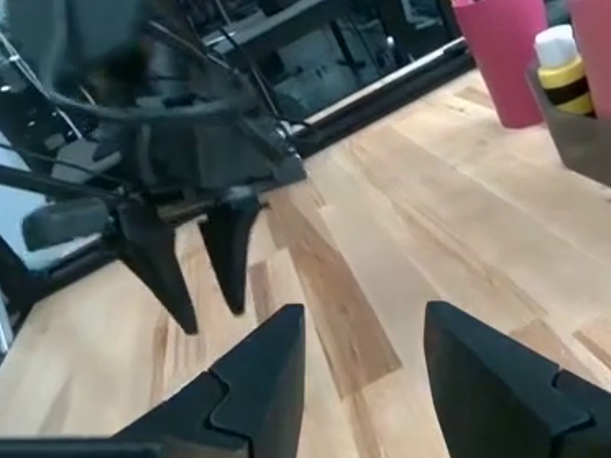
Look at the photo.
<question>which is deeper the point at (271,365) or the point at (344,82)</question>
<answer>The point at (344,82).</answer>
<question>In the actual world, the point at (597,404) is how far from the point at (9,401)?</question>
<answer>60cm.</answer>
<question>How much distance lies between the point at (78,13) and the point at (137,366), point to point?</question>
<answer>32cm.</answer>
